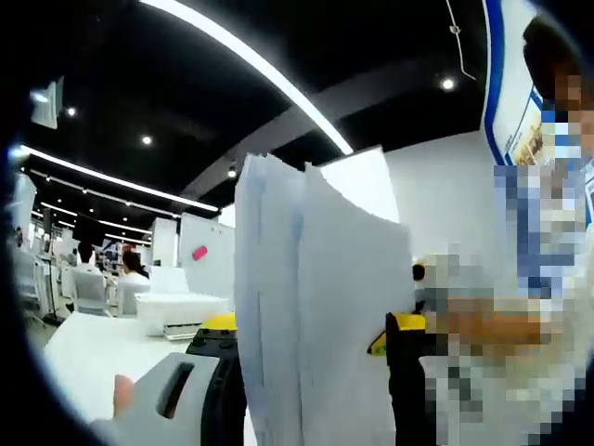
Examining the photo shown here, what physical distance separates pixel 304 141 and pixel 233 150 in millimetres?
1179

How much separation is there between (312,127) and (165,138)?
2.302 m

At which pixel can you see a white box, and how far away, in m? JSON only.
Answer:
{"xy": [181, 311], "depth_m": 0.613}

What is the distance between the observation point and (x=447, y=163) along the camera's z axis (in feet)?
6.780

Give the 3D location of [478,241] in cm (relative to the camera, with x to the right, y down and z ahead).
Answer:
(193.4, 18.0, 167.1)

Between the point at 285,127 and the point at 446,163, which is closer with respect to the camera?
the point at 446,163

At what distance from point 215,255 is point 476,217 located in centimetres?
267.2

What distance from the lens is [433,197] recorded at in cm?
213.3

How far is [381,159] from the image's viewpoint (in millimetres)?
2730

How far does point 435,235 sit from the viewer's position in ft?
6.688

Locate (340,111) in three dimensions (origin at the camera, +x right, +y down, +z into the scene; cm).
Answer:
(37.9, -155.5, 232.7)

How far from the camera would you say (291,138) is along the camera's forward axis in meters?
2.789

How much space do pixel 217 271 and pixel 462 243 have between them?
8.137ft

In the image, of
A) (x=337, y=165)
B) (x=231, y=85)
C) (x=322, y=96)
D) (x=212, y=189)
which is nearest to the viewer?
(x=231, y=85)

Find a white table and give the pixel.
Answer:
(80, 357)

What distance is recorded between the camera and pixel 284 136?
270.7cm

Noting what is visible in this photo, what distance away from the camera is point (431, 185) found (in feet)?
7.161

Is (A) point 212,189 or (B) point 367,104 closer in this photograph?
(B) point 367,104

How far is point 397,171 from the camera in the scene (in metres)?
2.524
